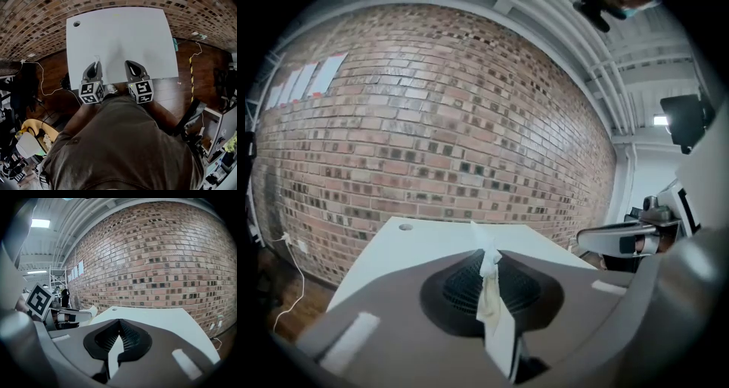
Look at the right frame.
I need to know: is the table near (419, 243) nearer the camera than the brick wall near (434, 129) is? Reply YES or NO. YES
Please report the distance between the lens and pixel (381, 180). 405 millimeters
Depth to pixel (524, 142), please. 655 millimeters
